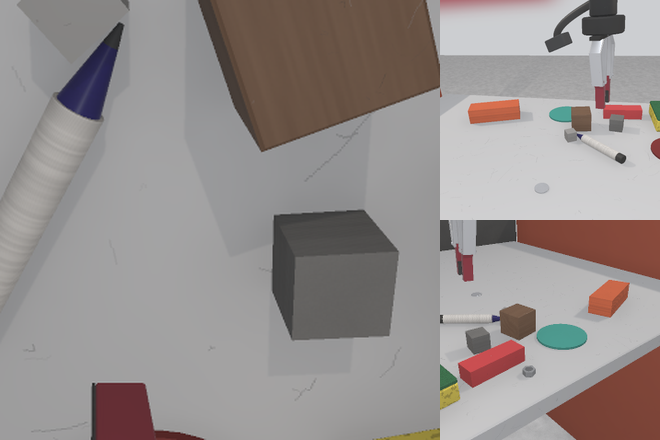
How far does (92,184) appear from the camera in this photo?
202 mm

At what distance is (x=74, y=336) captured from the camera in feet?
0.743

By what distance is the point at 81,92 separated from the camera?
17.5cm

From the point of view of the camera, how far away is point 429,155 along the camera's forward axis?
0.702 feet

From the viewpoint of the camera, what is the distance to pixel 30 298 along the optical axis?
0.217 m

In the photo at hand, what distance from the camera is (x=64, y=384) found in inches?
9.25

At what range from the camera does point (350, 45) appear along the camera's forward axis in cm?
15.1

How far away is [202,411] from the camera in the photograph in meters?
0.248

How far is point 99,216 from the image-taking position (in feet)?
0.680
